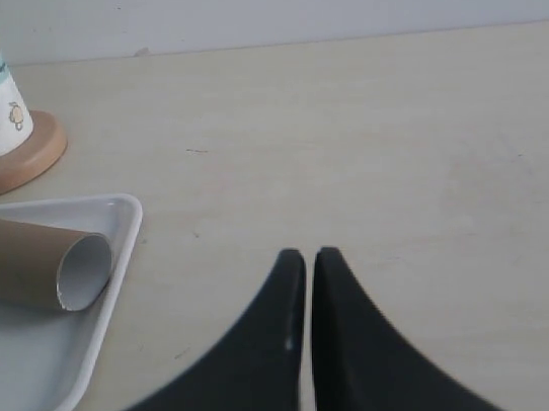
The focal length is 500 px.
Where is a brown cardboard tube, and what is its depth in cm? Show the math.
Position in the image: (48, 267)
Endpoints: (42, 305), (53, 228)
Apparent size = √((53 − 42)² + (305 − 228)²) = 78 px
Real size ≈ 4.8 cm
Distance = focal length × real size ÷ apparent size = 500 × 4.8 ÷ 78 = 30.8 cm
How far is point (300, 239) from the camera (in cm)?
37.1
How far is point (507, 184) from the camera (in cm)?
40.2
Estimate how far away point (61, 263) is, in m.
0.306
